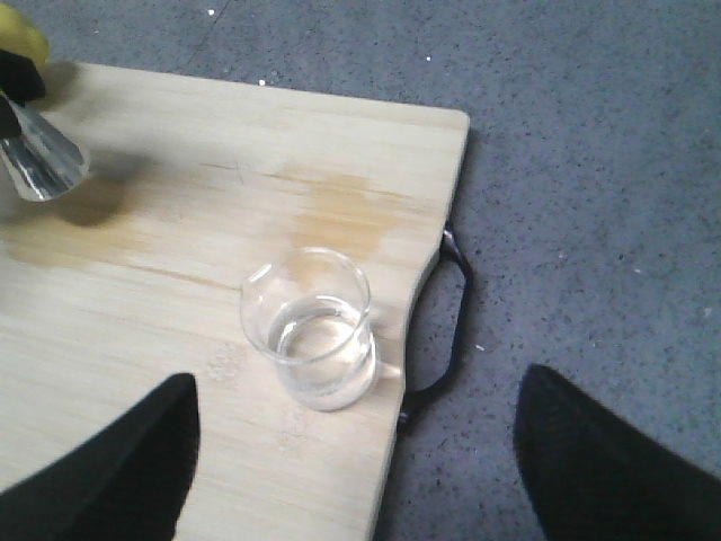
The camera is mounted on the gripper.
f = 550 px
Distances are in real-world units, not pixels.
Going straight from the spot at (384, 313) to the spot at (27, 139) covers 19.1 cm.
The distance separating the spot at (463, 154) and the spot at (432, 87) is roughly 7.9 cm.
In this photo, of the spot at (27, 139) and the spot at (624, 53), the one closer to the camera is the spot at (27, 139).
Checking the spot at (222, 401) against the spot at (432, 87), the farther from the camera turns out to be the spot at (432, 87).
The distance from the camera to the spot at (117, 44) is 43.6 cm.
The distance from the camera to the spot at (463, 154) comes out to 32.2 cm.
